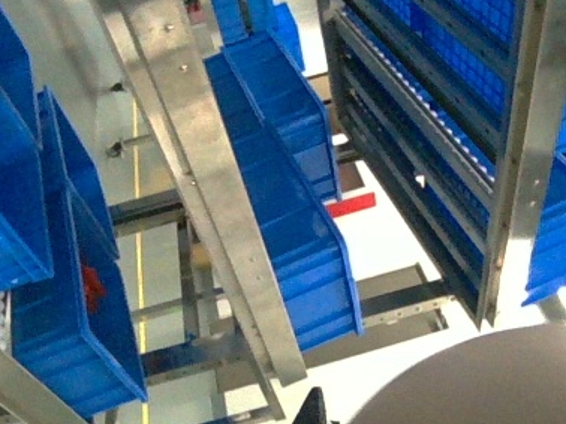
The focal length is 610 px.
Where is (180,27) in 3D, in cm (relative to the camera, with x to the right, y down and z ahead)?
(-12.0, -21.7, 73.6)

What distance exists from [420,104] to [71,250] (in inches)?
34.52

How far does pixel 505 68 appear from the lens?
38.44 inches

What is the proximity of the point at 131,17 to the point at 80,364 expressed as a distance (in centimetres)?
82.9

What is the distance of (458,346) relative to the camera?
7.7 centimetres

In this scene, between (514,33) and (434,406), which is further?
(514,33)

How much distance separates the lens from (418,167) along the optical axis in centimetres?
153.3

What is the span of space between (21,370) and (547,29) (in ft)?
3.528

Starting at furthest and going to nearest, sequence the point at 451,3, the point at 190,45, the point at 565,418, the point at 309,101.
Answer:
the point at 309,101, the point at 451,3, the point at 190,45, the point at 565,418

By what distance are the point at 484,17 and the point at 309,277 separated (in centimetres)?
57.2

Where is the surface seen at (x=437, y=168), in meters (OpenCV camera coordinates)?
(0.380, -0.106, 1.469)

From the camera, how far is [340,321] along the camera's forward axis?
1.312 metres

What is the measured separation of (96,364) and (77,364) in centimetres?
4.1

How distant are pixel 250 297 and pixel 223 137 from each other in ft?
1.109

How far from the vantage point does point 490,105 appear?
113.7 cm

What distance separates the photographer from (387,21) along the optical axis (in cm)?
144.5

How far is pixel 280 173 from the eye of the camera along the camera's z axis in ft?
4.620

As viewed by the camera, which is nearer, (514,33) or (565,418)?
(565,418)

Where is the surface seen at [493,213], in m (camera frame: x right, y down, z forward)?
(0.402, 0.003, 1.132)

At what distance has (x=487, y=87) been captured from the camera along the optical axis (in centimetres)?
112.4

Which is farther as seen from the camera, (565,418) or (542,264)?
(542,264)

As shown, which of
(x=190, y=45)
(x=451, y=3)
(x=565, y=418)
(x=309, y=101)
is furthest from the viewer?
(x=309, y=101)

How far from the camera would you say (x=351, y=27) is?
66.52 inches
